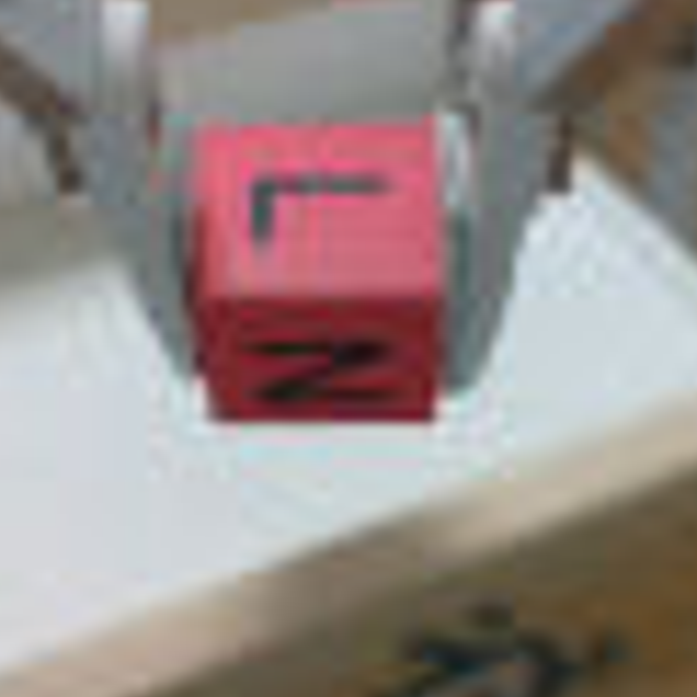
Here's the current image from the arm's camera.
Tell me the distance from the viewpoint to the point at (74, 485). Round it.

33 centimeters

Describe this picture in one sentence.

A gripper with two grey fingers holds a red block with dark letters on its faces above a white surface with a light wood-coloured edge.

Tell me the distance between the spot at pixel (337, 245) and the spot at pixel (62, 222). Round it.

24 centimeters

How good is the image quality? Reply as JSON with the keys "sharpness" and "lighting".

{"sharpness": "blurry and low resolution", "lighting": "bright enough to see the main object clearly"}

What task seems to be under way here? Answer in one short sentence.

The gripper seems to be picking up or placing a lettered block.

Please compute the straight-line distance between the spot at pixel (39, 577) and the point at (74, 485). Round it.

3 centimeters

